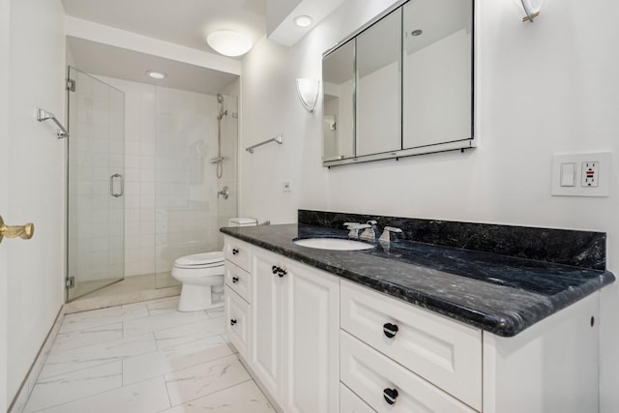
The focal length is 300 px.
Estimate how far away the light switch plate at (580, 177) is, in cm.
87.5
